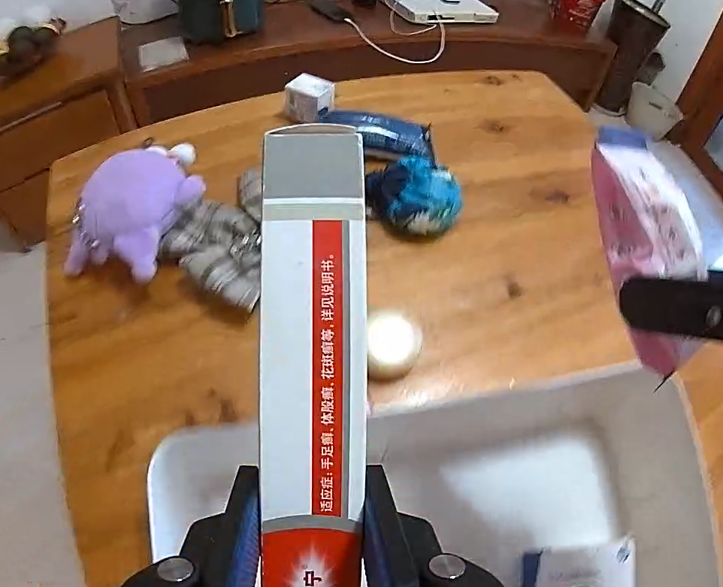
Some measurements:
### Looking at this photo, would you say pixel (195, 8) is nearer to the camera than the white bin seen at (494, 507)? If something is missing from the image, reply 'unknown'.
No.

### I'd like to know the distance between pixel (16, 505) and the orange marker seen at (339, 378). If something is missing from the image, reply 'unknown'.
unknown

